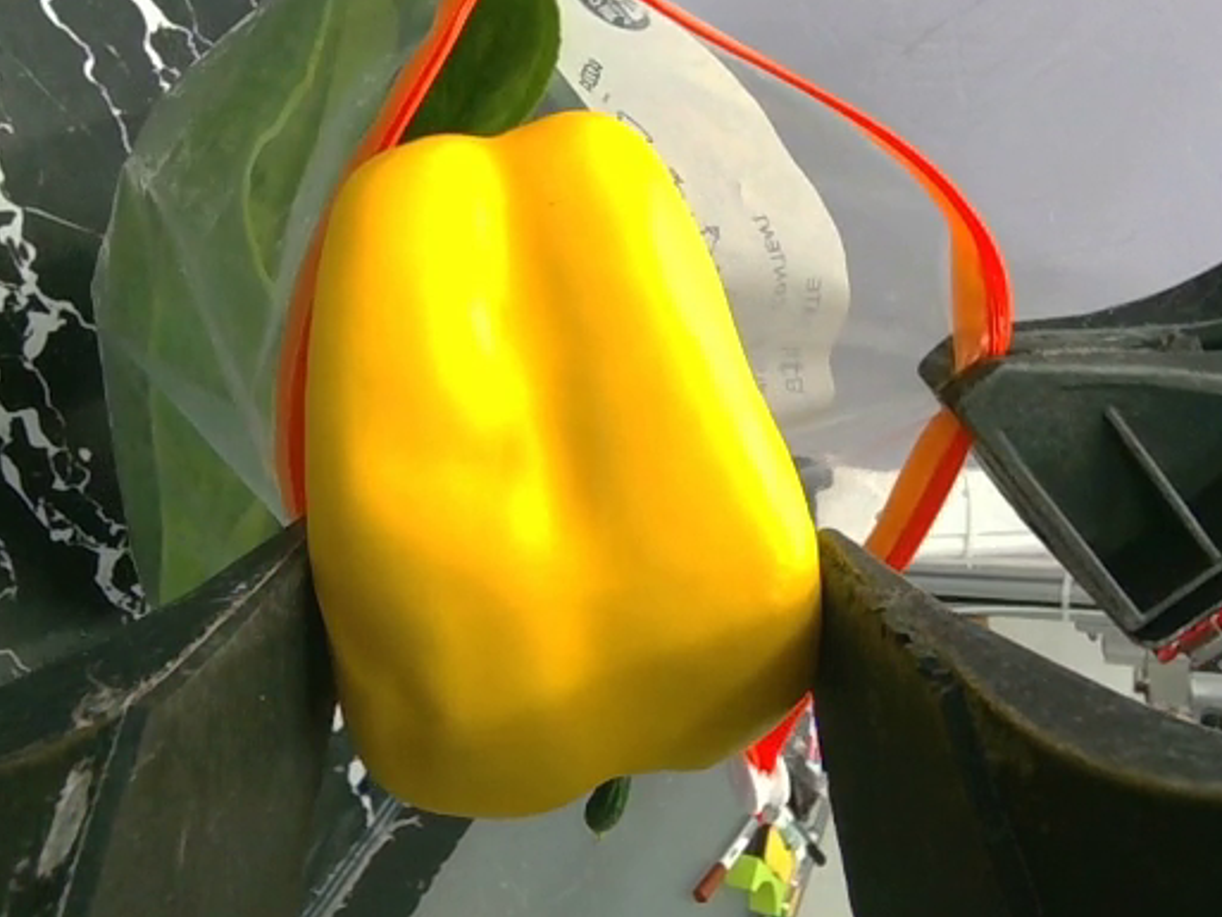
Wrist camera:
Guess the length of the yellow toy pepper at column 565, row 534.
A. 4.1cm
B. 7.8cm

B. 7.8cm

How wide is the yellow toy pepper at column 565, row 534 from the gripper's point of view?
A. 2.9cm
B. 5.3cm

B. 5.3cm

